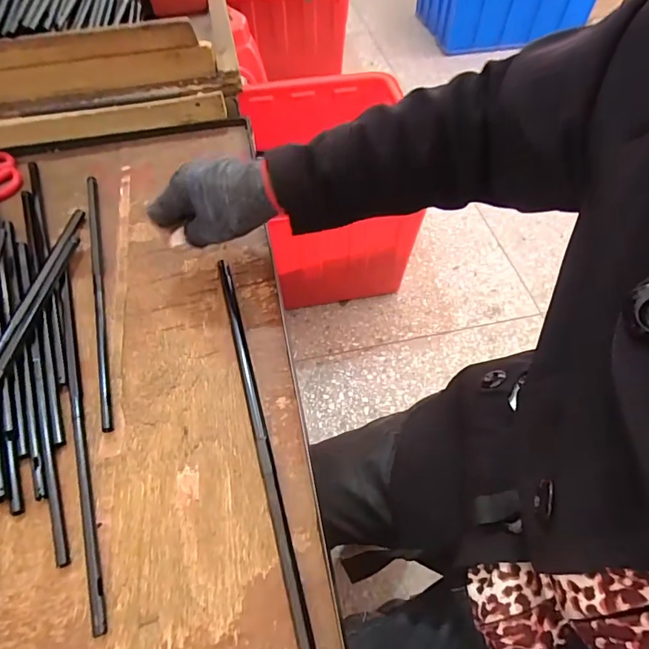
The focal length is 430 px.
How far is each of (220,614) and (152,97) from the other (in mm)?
580

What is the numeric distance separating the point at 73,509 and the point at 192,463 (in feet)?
0.30

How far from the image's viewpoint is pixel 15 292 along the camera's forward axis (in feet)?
1.42

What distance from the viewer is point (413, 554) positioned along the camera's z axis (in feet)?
1.32

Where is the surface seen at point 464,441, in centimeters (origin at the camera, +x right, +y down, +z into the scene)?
(12.7, 10.6, 38.8)

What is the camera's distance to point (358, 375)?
1.08 m

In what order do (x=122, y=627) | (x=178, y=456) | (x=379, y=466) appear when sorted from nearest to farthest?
1. (x=122, y=627)
2. (x=178, y=456)
3. (x=379, y=466)

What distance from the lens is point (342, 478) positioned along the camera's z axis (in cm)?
48.7

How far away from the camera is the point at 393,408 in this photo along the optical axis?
1.03 meters

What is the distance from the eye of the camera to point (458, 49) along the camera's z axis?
2027mm

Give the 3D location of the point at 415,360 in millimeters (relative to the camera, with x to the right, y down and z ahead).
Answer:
(235, 92, 1102)

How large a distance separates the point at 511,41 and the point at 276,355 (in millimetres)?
2349

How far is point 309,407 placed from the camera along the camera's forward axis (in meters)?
1.04

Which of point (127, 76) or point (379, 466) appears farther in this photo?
point (127, 76)

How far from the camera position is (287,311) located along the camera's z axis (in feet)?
3.86

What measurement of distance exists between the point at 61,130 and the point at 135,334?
339 millimetres

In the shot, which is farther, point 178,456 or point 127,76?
point 127,76

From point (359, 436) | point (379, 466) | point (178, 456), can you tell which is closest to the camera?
point (178, 456)

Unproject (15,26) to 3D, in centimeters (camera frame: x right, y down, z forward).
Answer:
(-37.7, -36.4, 52.2)

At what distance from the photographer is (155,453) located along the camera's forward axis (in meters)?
0.35

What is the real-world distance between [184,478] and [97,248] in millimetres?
286

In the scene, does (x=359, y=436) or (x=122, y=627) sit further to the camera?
(x=359, y=436)

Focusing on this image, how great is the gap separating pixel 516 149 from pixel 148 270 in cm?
36.5
